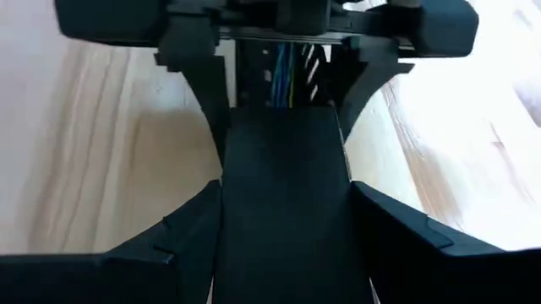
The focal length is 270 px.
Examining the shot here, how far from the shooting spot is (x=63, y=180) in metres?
0.144

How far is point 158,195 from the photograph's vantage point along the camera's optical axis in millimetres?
150

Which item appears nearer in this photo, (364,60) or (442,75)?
(364,60)

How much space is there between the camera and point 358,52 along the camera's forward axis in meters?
0.132

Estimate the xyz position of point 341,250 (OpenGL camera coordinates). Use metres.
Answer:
(0.022, -0.031, -0.085)

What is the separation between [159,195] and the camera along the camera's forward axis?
0.150 m

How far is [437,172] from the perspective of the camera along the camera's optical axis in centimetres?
19.2

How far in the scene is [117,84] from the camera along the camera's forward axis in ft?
0.581

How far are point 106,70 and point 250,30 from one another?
0.115m

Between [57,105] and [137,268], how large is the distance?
0.165 meters

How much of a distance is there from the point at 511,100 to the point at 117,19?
30.7cm

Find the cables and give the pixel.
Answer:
(286, 72)

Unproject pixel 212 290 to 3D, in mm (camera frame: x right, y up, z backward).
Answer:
(-17, -41, -81)

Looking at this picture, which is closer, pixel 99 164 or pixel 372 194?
pixel 372 194

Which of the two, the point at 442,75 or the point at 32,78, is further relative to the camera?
the point at 442,75

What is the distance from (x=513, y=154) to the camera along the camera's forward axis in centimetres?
21.3

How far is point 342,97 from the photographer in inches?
5.65

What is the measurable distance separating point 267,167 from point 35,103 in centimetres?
15.4
